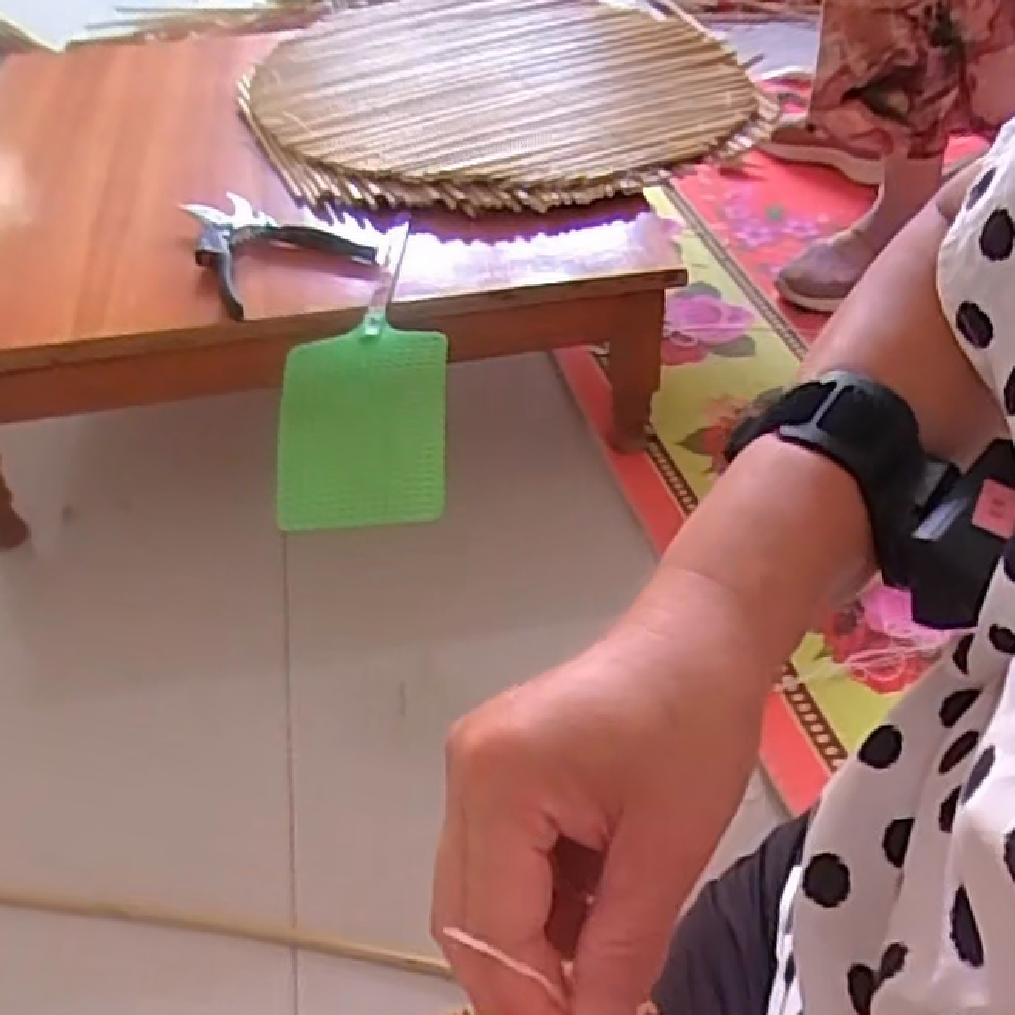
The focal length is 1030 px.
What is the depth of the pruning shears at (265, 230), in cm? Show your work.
Edges: (225, 307), (377, 246)
True span across the line of sight ≈ 15.0 cm
Apparent span = √((377 − 225)² + (307 − 246)²) = 164 px
Distance = focal length × true span ÷ apparent span = 1030 × 15.0 ÷ 164 = 94.2 cm
